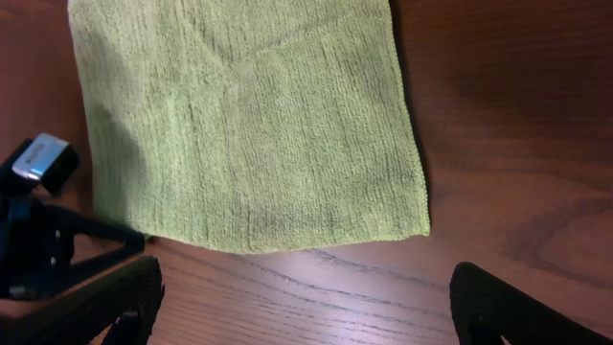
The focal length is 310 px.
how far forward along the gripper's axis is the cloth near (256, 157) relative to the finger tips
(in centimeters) 15.5
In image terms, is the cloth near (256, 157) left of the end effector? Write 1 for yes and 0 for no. 1
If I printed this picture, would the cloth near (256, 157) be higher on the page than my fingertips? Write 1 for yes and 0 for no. 1
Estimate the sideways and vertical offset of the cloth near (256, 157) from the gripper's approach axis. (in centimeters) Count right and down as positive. (-3.8, 2.1)
